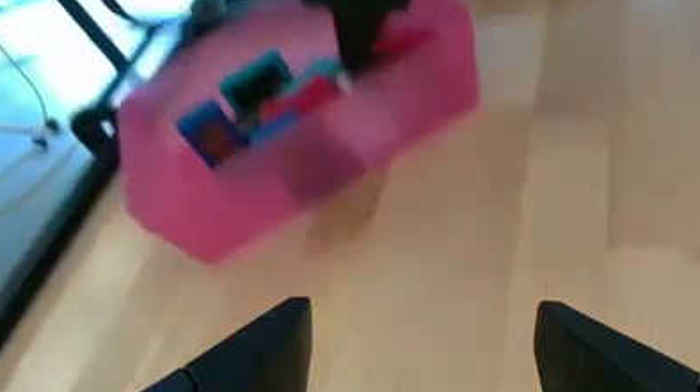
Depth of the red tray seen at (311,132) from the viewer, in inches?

about 14.3 in

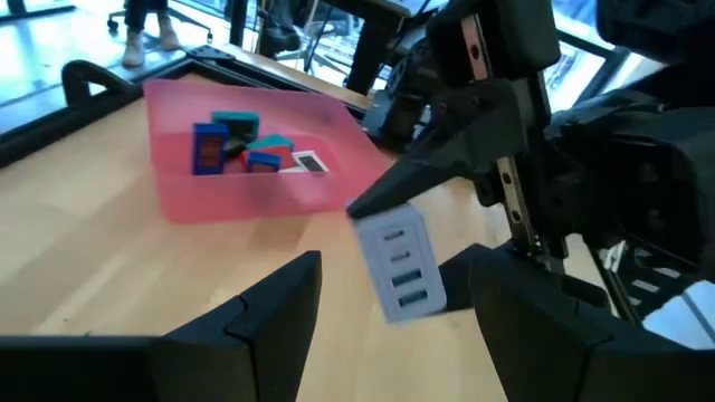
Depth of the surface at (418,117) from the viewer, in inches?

about 23.2 in

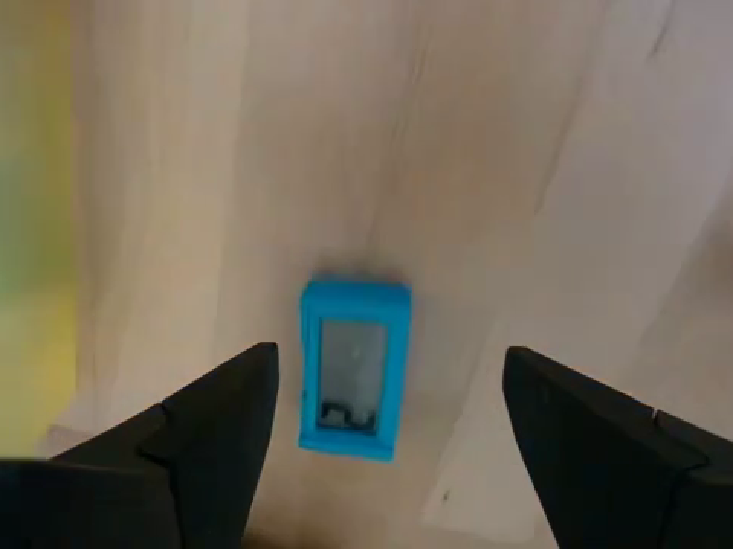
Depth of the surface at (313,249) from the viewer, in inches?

about 6.4 in

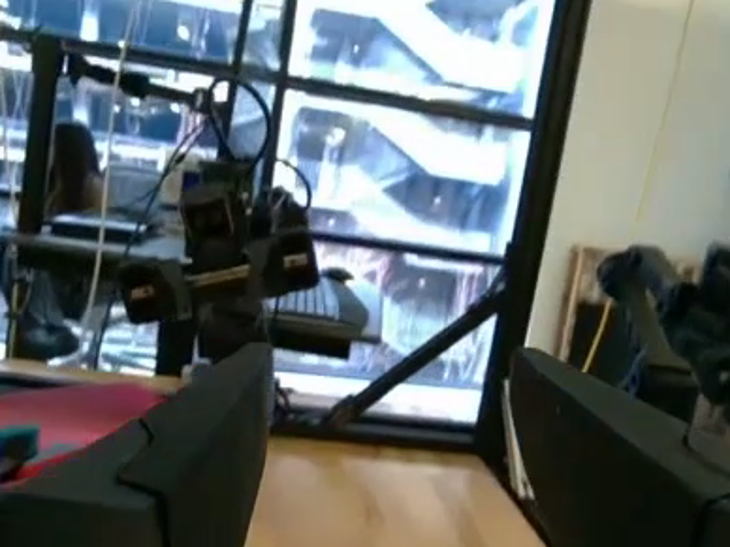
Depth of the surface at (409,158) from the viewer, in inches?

about 137.0 in

